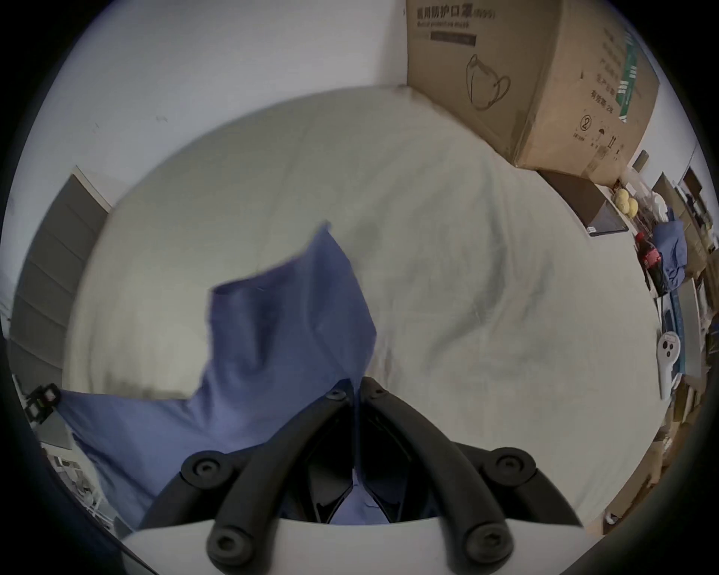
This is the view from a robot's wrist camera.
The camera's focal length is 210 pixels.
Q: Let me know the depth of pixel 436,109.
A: 38.7 cm
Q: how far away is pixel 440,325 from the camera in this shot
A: 17.4 cm
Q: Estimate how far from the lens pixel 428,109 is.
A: 38.5 cm
